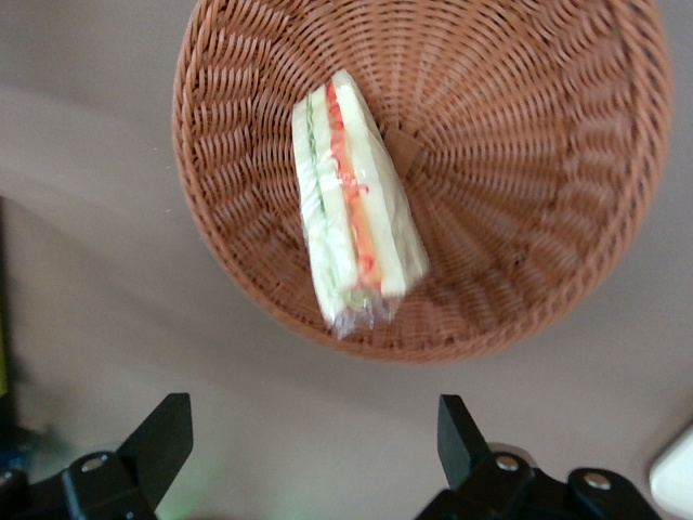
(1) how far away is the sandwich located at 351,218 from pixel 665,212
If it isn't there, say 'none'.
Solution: ~22.3 cm
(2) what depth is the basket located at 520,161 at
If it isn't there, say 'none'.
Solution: ~27.8 cm
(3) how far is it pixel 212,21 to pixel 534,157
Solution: ~21.6 cm
